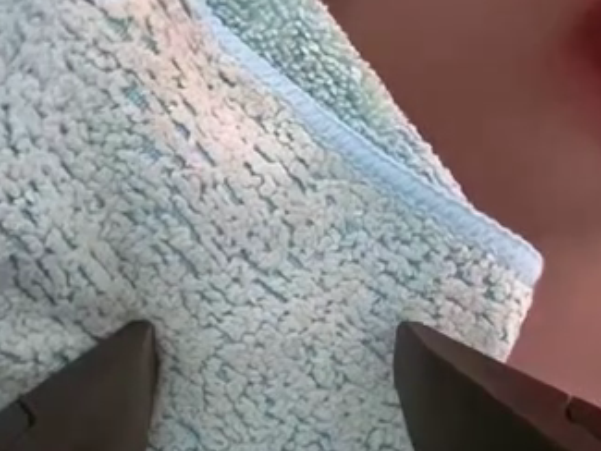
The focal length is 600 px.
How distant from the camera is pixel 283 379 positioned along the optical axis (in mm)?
113

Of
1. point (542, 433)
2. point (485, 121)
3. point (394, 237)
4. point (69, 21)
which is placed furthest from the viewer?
point (485, 121)

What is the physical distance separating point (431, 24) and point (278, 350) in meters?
0.09

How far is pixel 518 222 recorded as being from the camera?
0.16 m

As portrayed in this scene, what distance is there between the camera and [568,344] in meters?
0.17

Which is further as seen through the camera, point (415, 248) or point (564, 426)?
point (415, 248)

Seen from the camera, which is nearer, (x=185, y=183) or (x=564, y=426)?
(x=564, y=426)

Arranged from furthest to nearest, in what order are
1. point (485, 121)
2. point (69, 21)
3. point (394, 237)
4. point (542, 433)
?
point (485, 121) > point (394, 237) > point (69, 21) > point (542, 433)

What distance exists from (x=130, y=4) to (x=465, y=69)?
0.09 meters

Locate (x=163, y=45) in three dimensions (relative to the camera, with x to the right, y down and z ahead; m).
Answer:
(-0.025, -0.033, 0.108)

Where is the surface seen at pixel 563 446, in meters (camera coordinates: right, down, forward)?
(0.027, 0.023, 0.066)

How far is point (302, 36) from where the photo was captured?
123mm

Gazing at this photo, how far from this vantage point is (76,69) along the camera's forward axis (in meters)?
0.10

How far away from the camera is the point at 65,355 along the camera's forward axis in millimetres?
96

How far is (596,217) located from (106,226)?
0.468ft

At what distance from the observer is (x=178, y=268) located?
106mm

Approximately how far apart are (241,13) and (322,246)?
0.160 feet

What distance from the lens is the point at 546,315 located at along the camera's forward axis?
16.4 centimetres

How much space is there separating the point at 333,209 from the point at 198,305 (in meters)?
0.03

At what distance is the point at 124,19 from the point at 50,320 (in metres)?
0.06

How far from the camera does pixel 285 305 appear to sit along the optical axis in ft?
0.37

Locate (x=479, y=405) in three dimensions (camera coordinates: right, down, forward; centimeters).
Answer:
(2.3, 2.4, 8.0)
